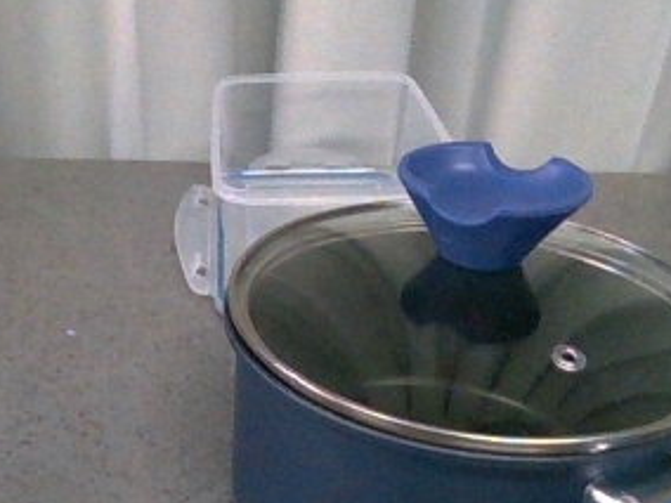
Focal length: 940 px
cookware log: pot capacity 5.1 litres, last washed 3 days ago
Q1. Please tell me the depth of point column 128, row 291 as seen from the camera. Measure in millimeters.
A1. 517 millimeters

Q2. What's the range from the camera to the navy pot seen at column 473, row 459? Measure in millimeters.
A2. 266 millimeters

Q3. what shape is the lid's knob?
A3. it flares out from a narrow base into a wide top with a wavy, notched rim.

Q4. What's the depth to point column 244, row 341? Measure in millimeters.
A4. 307 millimeters

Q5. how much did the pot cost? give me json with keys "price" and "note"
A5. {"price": null, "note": "can't tell the price from a photo"}

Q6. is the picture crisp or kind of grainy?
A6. it's kind of grainy and a bit soft, without much fine detail.

Q7. As seen in the photo, which lies farther from the camera: point column 64, row 3 or point column 272, row 459?
A7. Point column 64, row 3

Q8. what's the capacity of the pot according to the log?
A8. the log says the pot holds 5.1 litres.

